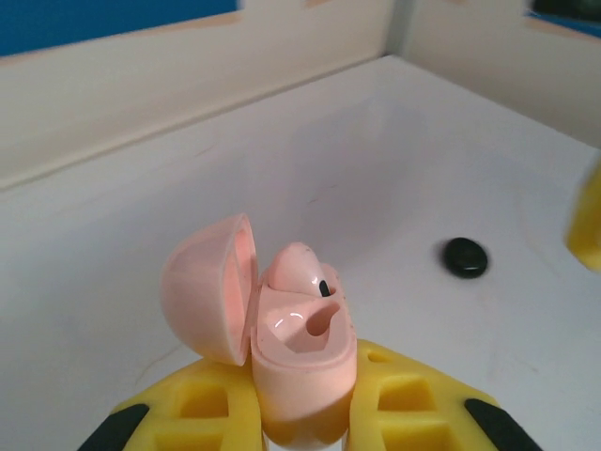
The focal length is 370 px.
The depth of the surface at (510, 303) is 36.7 cm.
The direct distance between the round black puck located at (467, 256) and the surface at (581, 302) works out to 12.5 cm.
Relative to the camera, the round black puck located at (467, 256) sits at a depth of 38.0 cm.
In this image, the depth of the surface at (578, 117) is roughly 63.4 cm.
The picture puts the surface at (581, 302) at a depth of 37.5 cm.
